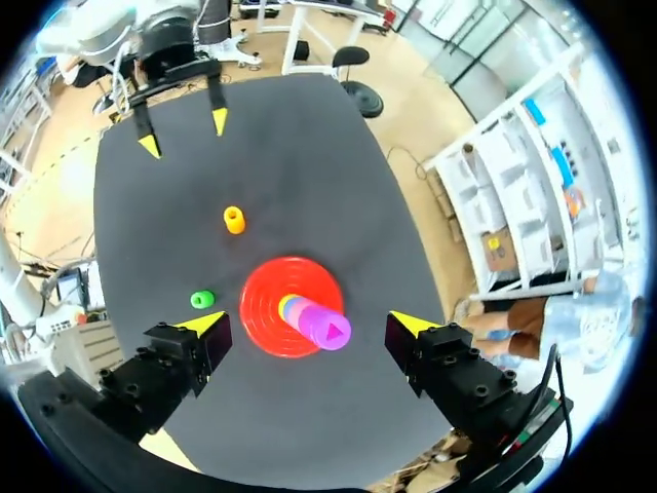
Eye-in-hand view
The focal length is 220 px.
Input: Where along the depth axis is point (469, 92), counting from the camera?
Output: Along the camera's viewing axis, point (469, 92) is 191.5 centimetres out.
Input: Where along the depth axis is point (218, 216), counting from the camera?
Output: Along the camera's viewing axis, point (218, 216) is 35.4 centimetres out.
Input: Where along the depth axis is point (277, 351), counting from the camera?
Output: Along the camera's viewing axis, point (277, 351) is 30.9 centimetres out.
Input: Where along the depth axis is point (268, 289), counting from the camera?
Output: Along the camera's viewing axis, point (268, 289) is 33.0 centimetres out.
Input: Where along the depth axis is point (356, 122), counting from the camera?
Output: Along the camera's viewing axis, point (356, 122) is 47.0 centimetres out.
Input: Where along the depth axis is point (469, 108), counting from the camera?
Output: Along the camera's viewing axis, point (469, 108) is 201.3 centimetres out.
